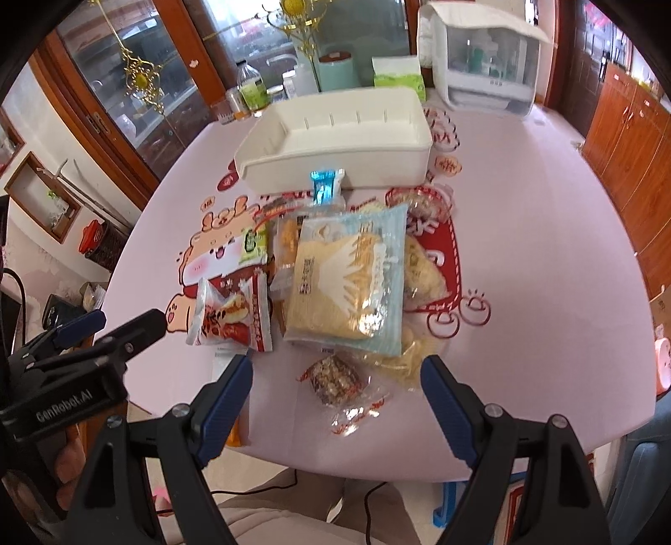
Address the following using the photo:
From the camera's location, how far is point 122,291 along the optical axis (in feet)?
1.37

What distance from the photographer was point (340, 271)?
0.25 metres

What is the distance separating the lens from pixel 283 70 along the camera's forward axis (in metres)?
0.55

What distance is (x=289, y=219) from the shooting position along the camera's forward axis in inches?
12.75

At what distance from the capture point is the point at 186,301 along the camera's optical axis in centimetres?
36.0

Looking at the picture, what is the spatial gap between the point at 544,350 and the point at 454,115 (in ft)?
1.75

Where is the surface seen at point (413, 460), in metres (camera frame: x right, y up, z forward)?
(0.080, -0.179, 0.215)

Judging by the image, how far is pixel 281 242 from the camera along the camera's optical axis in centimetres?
31.8

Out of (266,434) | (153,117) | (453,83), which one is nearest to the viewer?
(266,434)

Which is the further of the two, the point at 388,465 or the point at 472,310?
the point at 472,310

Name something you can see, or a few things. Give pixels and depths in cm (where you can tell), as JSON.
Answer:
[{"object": "empty white bin", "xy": [336, 138], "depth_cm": 46.5}, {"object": "large pale-blue noodle bag", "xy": [350, 276], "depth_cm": 24.3}, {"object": "small blue sachet", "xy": [323, 184], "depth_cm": 35.2}, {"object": "red-and-white pastry bag", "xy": [230, 317], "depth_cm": 27.9}, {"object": "clear nut-bar wrapper", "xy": [337, 383]}]

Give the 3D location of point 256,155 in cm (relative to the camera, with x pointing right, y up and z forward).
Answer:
(-15.1, 25.2, 42.2)

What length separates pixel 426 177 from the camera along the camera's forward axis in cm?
37.4

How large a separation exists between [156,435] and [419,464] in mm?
249

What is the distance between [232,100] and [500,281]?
2.673ft

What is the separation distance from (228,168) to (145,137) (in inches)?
48.14

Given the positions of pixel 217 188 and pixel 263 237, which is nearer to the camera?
pixel 263 237

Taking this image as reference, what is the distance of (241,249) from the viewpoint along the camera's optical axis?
0.38 meters
